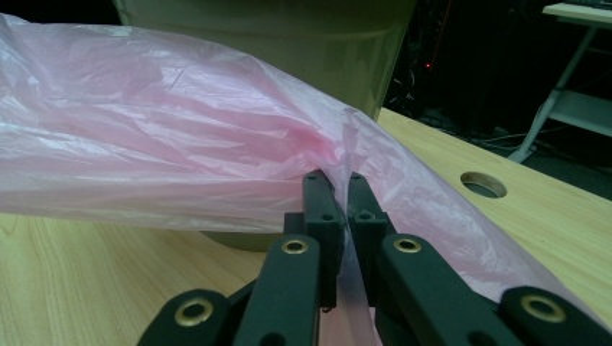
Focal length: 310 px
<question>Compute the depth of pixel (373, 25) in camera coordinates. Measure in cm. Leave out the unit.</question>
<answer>14.8</answer>
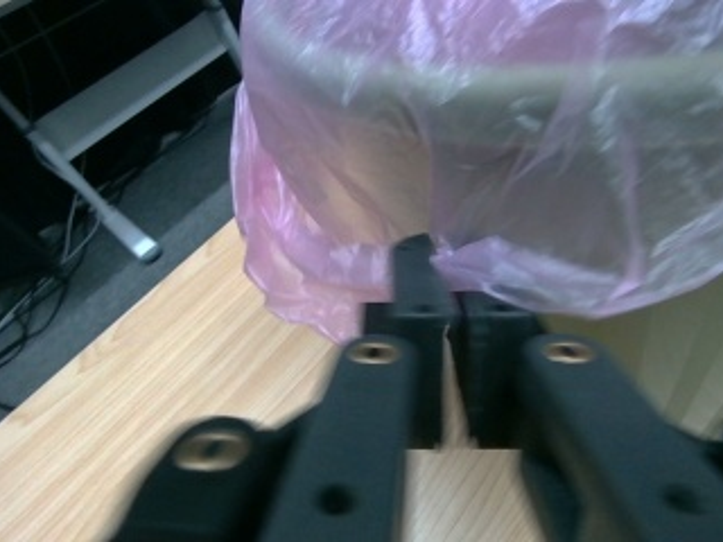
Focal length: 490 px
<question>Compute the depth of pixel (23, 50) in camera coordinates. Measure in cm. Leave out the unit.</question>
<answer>159.5</answer>
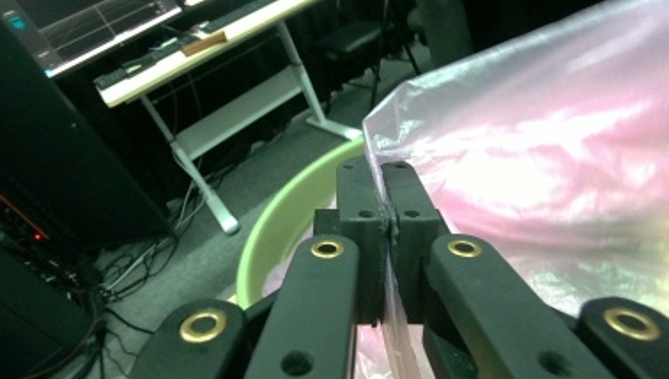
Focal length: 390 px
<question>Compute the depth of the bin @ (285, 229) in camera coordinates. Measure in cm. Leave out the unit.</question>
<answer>28.2</answer>
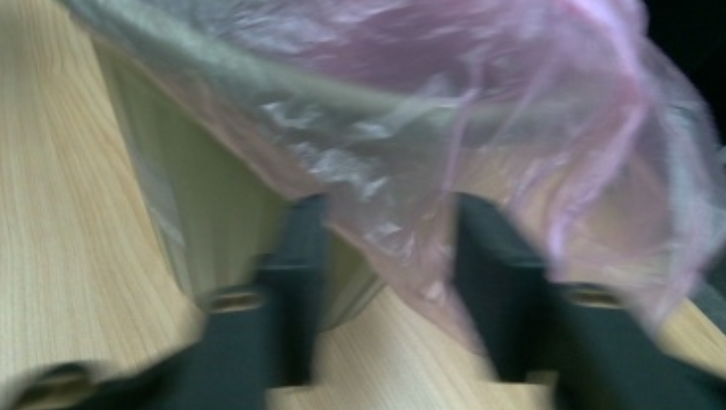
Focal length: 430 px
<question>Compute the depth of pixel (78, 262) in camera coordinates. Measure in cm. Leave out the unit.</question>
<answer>25.1</answer>
